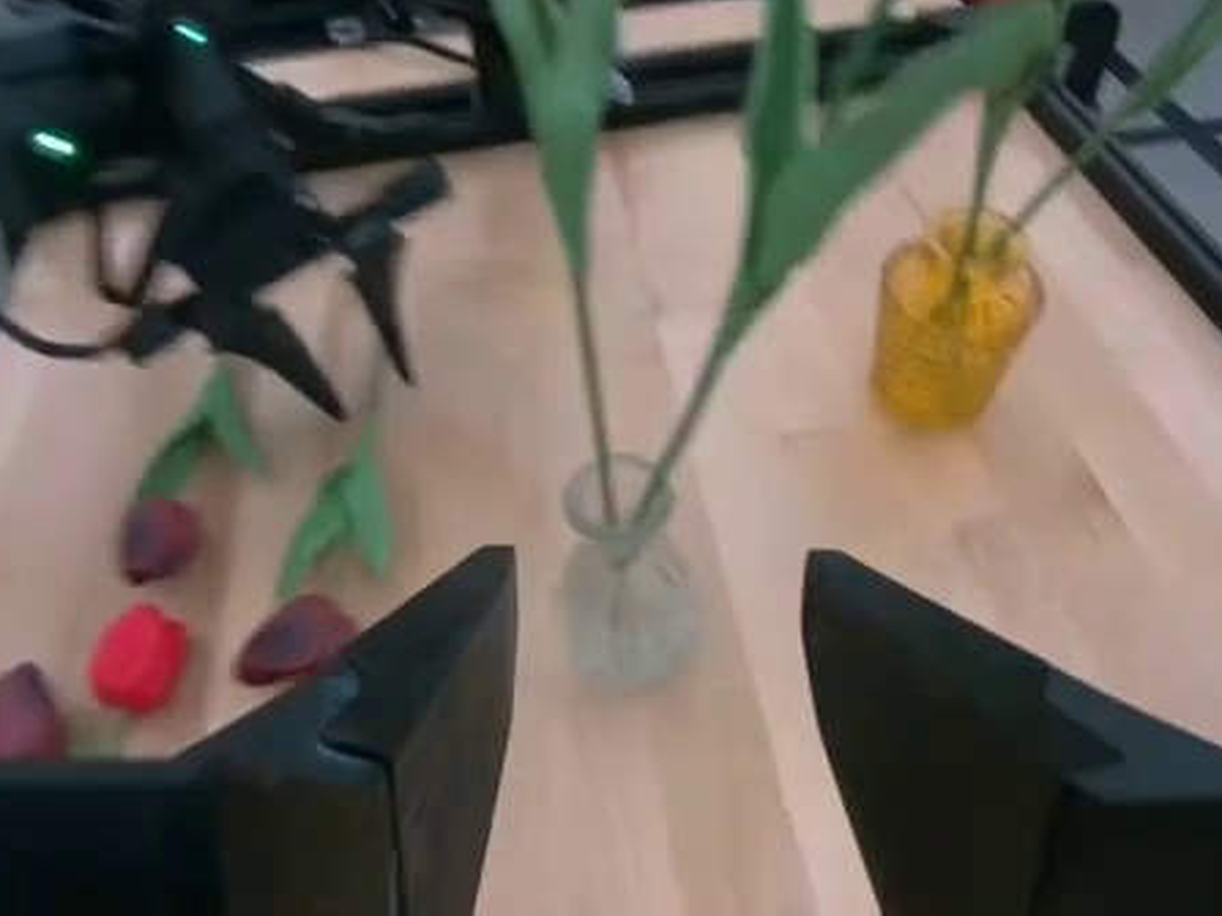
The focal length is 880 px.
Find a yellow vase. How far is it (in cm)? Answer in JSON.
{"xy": [958, 299], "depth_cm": 40.4}
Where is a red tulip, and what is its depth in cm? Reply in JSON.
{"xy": [146, 641], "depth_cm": 37.3}
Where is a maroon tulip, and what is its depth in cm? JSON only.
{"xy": [296, 643], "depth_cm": 36.4}
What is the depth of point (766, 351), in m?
0.493
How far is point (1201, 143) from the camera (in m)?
2.117
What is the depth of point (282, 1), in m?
2.595
